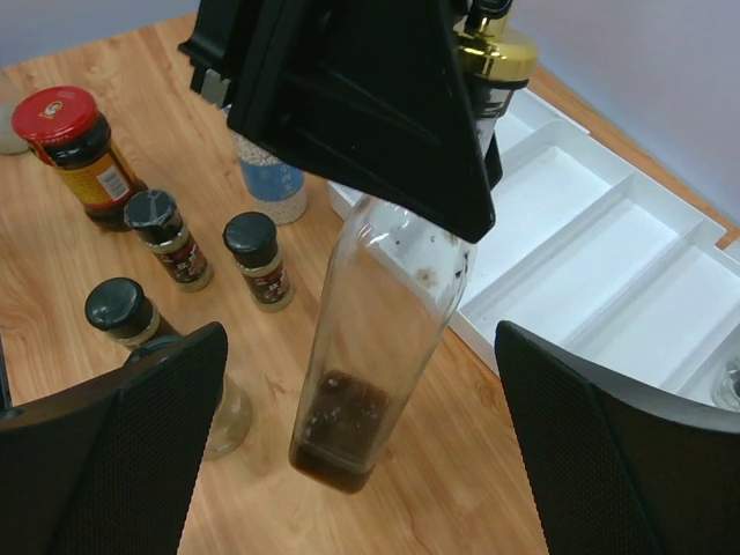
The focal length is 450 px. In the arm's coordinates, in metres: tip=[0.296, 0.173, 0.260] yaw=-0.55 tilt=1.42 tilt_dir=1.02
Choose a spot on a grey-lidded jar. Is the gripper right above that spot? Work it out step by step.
Grey-lidded jar: at (250, 234)
Spot straight below the gripper: (359, 397)
Error right in the picture ≈ -0.084 m
Error up in the picture ≈ 0.147 m
Picture right, in the arm's axes = (cos(yaw), sin(yaw)) = (cos(-0.55), sin(-0.55)) = (0.853, -0.523)
Picture up, in the arm's axes = (-sin(yaw), cos(yaw)) = (0.523, 0.853)
Move = error right × picture right + error up × picture up = -0.084 × (0.853, -0.523) + 0.147 × (0.523, 0.853) = (0.005, 0.169) m
Goal = tip + move = (0.296, 0.173) + (0.005, 0.169) = (0.301, 0.342) m
Distance to move = √(0.005² + 0.169²) = 0.169 m
Lined up (within 0.02 m)? 0.169 ≥ 0.02, so no
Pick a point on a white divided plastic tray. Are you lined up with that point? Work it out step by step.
White divided plastic tray: at (594, 259)
Spot straight below the gripper: (359, 397)
Error right in the picture ≈ 0.238 m
Error up in the picture ≈ 0.190 m
Picture right, in the arm's axes = (cos(yaw), sin(yaw)) = (cos(-0.55), sin(-0.55)) = (0.853, -0.523)
Picture up, in the arm's axes = (-sin(yaw), cos(yaw)) = (0.523, 0.853)
Move = error right × picture right + error up × picture up = 0.238 × (0.853, -0.523) + 0.190 × (0.523, 0.853) = (0.302, 0.038) m
Goal = tip + move = (0.296, 0.173) + (0.302, 0.038) = (0.598, 0.211) m
Distance to move = √(0.302² + 0.038²) = 0.304 m
Lined up (within 0.02 m)? 0.304 ≥ 0.02, so no
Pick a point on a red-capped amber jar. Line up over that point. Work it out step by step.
Red-capped amber jar: at (60, 120)
Spot straight below the gripper: (359, 397)
Error right in the picture ≈ -0.249 m
Error up in the picture ≈ 0.238 m
Picture right, in the arm's axes = (cos(yaw), sin(yaw)) = (cos(-0.55), sin(-0.55)) = (0.853, -0.523)
Picture up, in the arm's axes = (-sin(yaw), cos(yaw)) = (0.523, 0.853)
Move = error right × picture right + error up × picture up = -0.249 × (0.853, -0.523) + 0.238 × (0.523, 0.853) = (-0.088, 0.333) m
Goal = tip + move = (0.296, 0.173) + (-0.088, 0.333) = (0.208, 0.506) m
Distance to move = √((-0.088)² + 0.333²) = 0.344 m
Lined up to begin with (within 0.02 m)? 0.344 ≥ 0.02, so no
